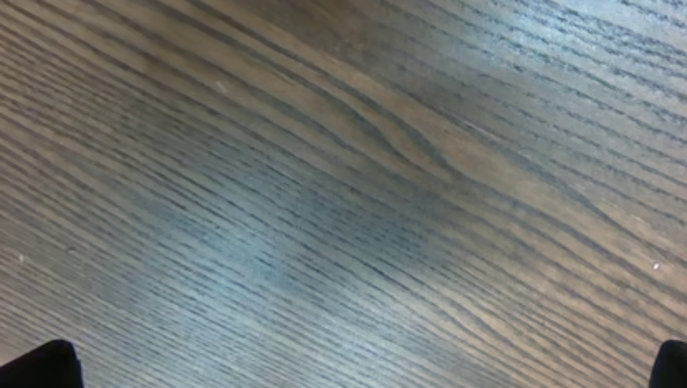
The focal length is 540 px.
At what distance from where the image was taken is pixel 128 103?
0.168 metres

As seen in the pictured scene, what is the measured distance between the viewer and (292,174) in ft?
0.563

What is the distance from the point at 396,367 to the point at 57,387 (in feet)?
0.420

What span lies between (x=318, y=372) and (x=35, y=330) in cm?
10.9

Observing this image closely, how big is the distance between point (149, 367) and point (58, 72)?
112 mm

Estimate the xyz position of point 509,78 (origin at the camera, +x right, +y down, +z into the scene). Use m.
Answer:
(0.048, -0.033, 0.154)

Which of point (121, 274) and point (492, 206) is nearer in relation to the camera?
point (492, 206)

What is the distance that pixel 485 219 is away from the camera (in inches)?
6.73

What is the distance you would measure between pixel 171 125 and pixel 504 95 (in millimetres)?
102

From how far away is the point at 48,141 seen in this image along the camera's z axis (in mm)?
176

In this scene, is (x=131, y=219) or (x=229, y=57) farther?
(x=131, y=219)

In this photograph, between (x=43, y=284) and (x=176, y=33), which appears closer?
(x=176, y=33)

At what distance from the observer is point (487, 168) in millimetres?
165

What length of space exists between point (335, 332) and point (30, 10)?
142mm

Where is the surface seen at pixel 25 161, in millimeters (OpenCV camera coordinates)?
(-105, -11, 179)

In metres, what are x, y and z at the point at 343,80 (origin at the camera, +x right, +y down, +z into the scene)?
(0.000, -0.034, 0.159)

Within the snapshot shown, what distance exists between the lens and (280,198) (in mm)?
175

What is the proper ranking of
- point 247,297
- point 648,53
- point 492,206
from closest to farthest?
1. point 648,53
2. point 492,206
3. point 247,297

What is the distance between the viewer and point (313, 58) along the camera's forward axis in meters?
0.157

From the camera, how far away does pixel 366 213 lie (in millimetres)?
174

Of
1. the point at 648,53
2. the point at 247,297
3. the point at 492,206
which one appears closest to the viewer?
the point at 648,53

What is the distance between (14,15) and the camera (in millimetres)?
161

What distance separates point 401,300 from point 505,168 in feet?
0.189
